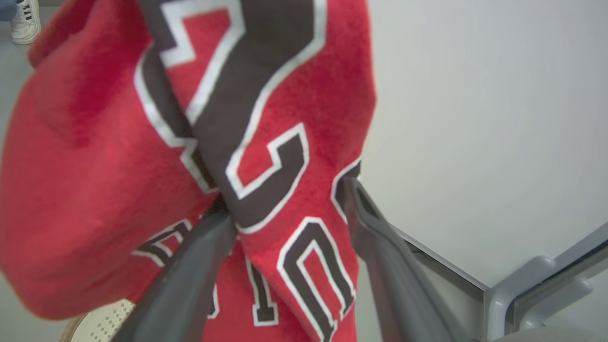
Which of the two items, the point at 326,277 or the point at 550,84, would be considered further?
the point at 550,84

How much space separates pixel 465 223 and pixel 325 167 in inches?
25.08

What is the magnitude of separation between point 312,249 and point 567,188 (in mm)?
608

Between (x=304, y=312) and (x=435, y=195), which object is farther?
(x=435, y=195)

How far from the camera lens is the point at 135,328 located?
0.169 feet

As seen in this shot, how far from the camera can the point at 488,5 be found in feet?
1.38

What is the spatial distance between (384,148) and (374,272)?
0.60 metres

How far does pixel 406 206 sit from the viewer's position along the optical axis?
0.67 metres

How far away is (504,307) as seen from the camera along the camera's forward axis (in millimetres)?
591

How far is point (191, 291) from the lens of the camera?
0.06m

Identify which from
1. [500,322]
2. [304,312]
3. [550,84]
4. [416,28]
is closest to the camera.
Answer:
[304,312]

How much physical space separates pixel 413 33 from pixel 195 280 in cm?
59.2

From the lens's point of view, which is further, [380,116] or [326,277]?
[380,116]

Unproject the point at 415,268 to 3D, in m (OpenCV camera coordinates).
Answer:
(0.030, 0.027, 0.067)

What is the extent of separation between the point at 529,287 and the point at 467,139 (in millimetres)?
393

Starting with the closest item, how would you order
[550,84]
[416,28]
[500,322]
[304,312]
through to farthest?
1. [304,312]
2. [550,84]
3. [416,28]
4. [500,322]

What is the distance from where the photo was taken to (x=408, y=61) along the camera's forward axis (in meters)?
0.53

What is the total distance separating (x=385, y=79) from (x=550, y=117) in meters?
0.31

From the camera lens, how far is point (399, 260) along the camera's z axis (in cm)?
6.9

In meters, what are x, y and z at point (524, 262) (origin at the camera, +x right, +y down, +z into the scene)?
(0.505, 0.209, 0.554)

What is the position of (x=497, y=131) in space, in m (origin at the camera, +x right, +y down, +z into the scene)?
(0.383, -0.079, 0.487)

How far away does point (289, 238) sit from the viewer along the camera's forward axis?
3.96 inches

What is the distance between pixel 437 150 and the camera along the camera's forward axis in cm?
56.7
